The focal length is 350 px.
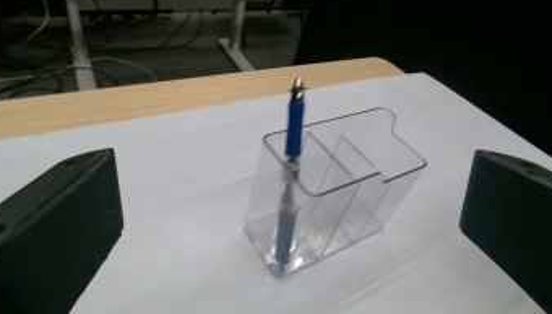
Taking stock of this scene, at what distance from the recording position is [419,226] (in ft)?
1.164

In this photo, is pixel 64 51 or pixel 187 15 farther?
pixel 187 15

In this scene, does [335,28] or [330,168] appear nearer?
[330,168]

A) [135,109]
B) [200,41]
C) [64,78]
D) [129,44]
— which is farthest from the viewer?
[200,41]

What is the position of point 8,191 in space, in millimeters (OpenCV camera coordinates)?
(-227, 29, 292)

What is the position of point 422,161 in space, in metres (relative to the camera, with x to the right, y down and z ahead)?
(0.119, 0.004, 0.288)

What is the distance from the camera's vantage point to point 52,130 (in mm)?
378

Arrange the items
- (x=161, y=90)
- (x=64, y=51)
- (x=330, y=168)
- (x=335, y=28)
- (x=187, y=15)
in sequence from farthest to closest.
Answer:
(x=187, y=15)
(x=64, y=51)
(x=335, y=28)
(x=161, y=90)
(x=330, y=168)

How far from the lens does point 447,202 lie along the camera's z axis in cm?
38.9

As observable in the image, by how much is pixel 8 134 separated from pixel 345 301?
37.2cm

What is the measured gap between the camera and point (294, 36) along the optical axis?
2.264 m

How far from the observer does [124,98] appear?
0.446 m

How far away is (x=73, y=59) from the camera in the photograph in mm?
1577

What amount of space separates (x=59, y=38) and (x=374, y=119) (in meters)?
1.885

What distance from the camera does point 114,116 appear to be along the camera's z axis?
1.363 feet

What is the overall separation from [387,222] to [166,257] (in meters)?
0.200

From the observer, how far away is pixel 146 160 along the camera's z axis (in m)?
0.349

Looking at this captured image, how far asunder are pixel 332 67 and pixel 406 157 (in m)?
0.359

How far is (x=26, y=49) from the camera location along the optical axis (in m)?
1.572

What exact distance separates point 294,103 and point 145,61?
166.7 cm

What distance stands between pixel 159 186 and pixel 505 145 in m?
0.470

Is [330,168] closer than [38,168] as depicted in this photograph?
Yes

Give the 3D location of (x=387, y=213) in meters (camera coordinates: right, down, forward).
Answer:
(0.099, 0.051, 0.315)
